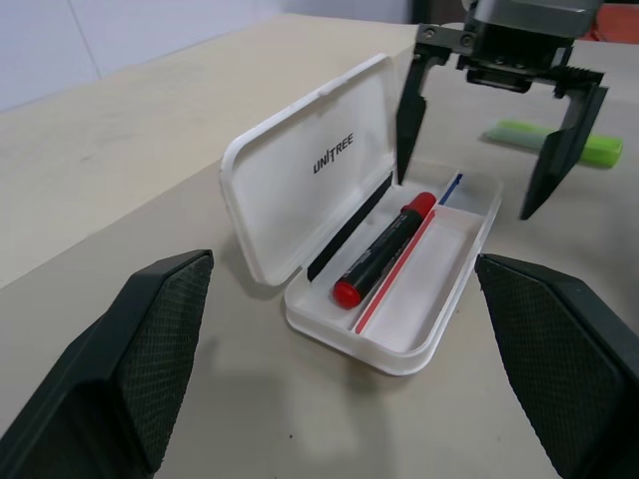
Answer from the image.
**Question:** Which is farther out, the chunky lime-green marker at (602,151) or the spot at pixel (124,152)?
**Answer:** The spot at pixel (124,152) is more distant.

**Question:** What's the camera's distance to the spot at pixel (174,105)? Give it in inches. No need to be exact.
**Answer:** The depth is 20in.

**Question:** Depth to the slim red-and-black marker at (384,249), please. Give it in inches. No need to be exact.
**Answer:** Roughly 10in.

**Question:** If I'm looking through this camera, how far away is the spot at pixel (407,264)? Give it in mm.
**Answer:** Somewhere near 251mm.

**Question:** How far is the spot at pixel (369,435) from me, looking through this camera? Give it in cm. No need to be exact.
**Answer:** Depth: 17cm.

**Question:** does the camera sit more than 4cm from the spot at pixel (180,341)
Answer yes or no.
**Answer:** Yes

